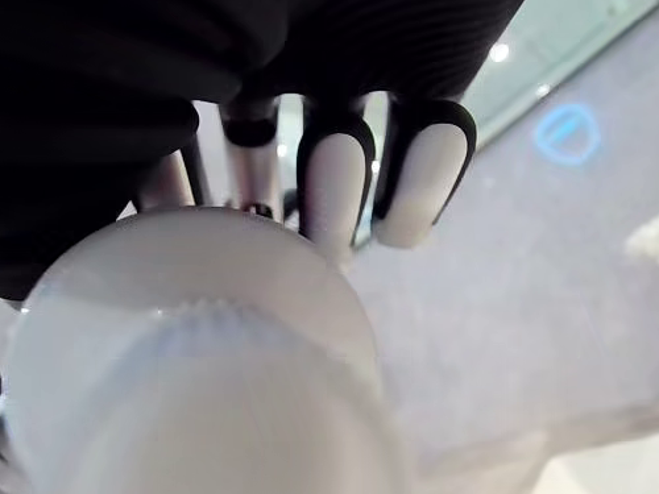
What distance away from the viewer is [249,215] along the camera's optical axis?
7.7cm

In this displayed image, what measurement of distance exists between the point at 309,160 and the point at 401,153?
0.067 ft

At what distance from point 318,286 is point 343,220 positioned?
0.019 meters

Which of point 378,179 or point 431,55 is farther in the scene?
point 378,179

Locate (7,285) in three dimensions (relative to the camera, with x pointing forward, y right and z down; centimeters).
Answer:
(6.9, -5.8, 0.7)

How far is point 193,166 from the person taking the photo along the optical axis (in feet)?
0.325

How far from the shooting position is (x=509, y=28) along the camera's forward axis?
1.540ft

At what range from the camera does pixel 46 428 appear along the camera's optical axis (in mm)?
65

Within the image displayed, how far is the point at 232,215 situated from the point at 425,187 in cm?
4.6

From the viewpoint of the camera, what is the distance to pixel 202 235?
2.68 inches

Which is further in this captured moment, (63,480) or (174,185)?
(174,185)

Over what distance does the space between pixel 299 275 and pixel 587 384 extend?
456 millimetres

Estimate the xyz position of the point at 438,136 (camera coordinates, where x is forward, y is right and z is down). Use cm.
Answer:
(8.4, 2.3, -2.3)

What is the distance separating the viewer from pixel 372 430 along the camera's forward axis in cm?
7.4

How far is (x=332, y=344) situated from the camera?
84 mm

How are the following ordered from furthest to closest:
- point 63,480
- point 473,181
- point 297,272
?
point 473,181, point 297,272, point 63,480

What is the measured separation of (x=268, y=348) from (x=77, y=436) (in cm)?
3.3

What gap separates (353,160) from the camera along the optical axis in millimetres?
87

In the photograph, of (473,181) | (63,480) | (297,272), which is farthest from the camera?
(473,181)

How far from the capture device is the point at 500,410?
0.482 m

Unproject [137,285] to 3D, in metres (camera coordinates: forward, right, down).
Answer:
(0.062, -0.031, 0.006)
